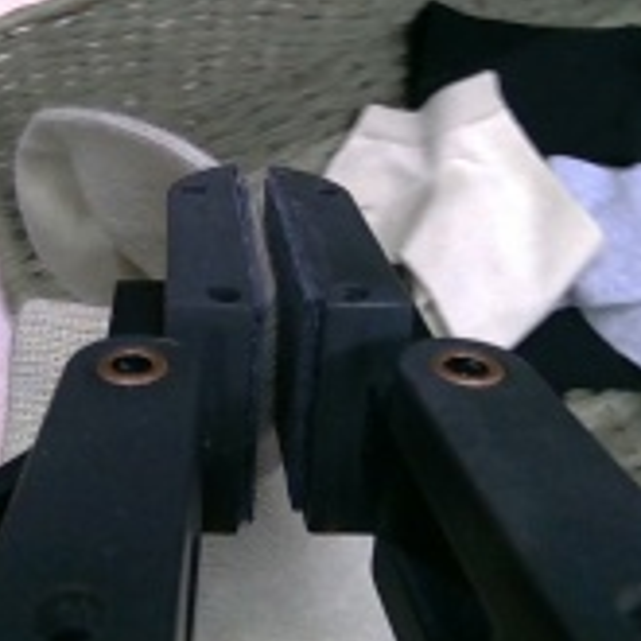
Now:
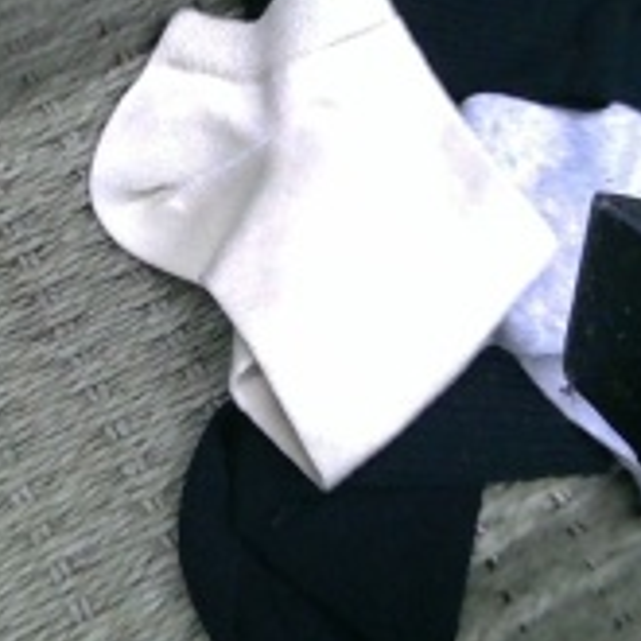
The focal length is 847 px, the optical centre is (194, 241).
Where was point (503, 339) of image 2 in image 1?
[573, 299]
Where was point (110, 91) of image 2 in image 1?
[326, 152]
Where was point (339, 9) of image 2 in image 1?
[471, 105]
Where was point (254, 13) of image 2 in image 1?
[414, 106]
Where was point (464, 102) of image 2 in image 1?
[548, 160]
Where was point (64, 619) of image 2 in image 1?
hidden
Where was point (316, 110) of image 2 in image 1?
[460, 159]
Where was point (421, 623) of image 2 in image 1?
hidden
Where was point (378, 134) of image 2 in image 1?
[497, 173]
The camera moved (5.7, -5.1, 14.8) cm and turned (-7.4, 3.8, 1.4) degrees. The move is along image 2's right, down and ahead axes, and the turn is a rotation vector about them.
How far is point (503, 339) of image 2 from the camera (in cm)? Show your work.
Match in image 1: (573, 299)
Lens distortion: small
Corrected for the turn = (573, 299) rotated by (7.4, -3.8, -1.4) degrees = (507, 181)
Shift in y = 181 - 339 = -158 px
Pixels from centre = 181 - 241 = -60 px
Depth = (focal length * move down - pixels from centre * move ahead) / shift = (847 * (-5.1) - (-60) * 14.8) / (-158) = (-4319.7 - (-888)) / (-158) = -3431.7 / (-158) = 21.7 cm
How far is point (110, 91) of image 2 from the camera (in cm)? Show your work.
Match in image 1: (326, 152)
Lens distortion: small
Corrected for the turn = (326, 152) rotated by (7.4, -3.8, -1.4) degrees = (268, 38)
Shift in x = 268 - 110 = 158 px
Pixels from centre = 268 - 194 = 74 px
Depth = (focal length * move right - pixels from centre * move ahead) / shift = (847 * 5.7 - 74 * 14.8) / 158 = (4827.9 - 1095.2) / 158 = 3732.7 / 158 = 23.6 cm
